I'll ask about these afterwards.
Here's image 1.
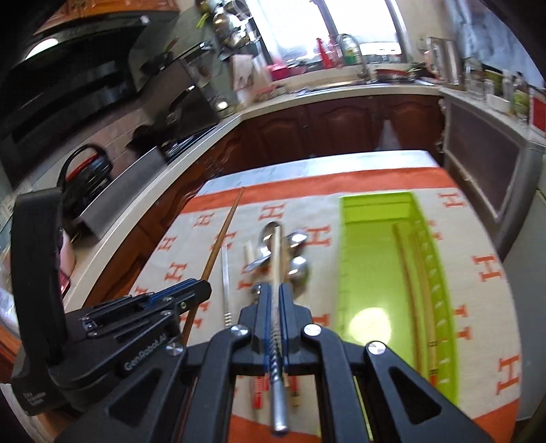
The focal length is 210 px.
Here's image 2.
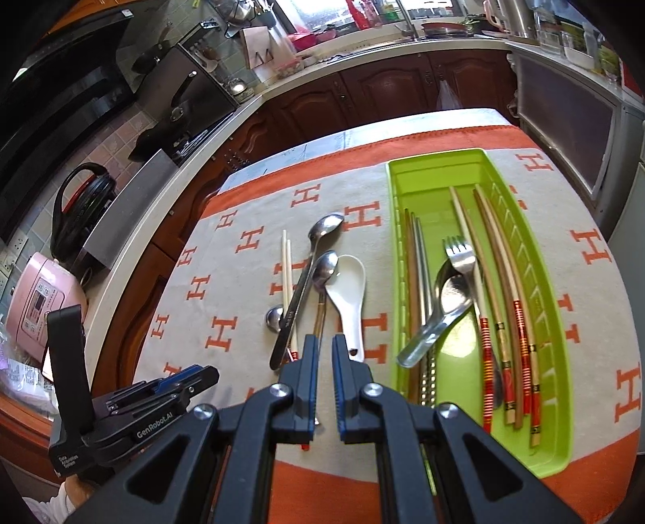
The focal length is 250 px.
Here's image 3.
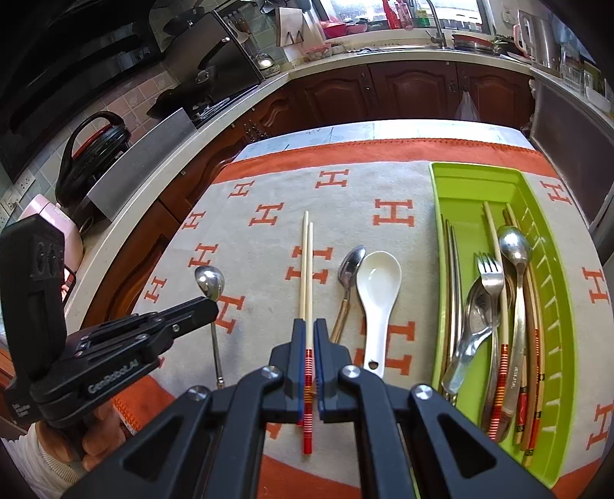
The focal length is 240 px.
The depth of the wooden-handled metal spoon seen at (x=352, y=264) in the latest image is 223 mm.
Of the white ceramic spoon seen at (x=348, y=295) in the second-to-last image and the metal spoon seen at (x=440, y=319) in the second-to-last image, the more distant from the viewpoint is the white ceramic spoon.
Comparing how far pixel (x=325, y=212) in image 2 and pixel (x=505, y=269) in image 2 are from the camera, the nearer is pixel (x=505, y=269) in image 2.
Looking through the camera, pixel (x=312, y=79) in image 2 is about 764 mm away.
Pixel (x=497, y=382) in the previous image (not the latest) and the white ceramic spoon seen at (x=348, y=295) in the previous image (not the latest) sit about 150 mm from each other.
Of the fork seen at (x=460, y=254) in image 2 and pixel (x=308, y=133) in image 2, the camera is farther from pixel (x=308, y=133) in image 2.
